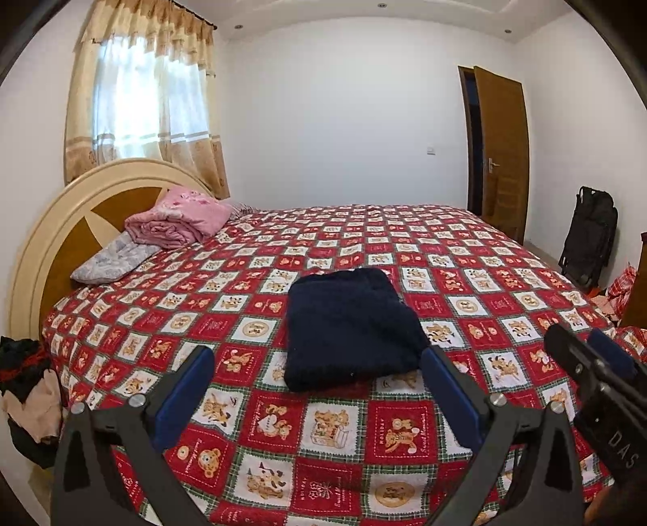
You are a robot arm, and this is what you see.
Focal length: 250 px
(1) For this image, is the grey pillow at (x=113, y=259) less than 50 cm away from the camera?
Solution: No.
(2) What's the range from the camera to the door at (x=502, y=154)? In cm, please.
Solution: 175 cm.
(3) Please tell me the depth of the pink folded blanket at (x=178, y=219) as seen from the camera. In cm, please.
Solution: 105 cm.
(4) Depth comparison between the navy blue garment at (x=348, y=324) and the spot at (x=387, y=481): which is farther?
Solution: The navy blue garment at (x=348, y=324).
(5) By what amount is the spot at (x=296, y=157) deeper than the red checked bedspread at (x=404, y=429)? In cm, please.
Solution: 187 cm.
(6) Would the spot at (x=467, y=101) be more than 120 cm from the camera in this shot?
Solution: Yes.
(7) Need depth of the spot at (x=170, y=341) from the camera. In cm, please.
Solution: 44 cm.
(8) What depth would a depth sensor at the camera report for the spot at (x=506, y=156)? In cm, please.
Solution: 175 cm.
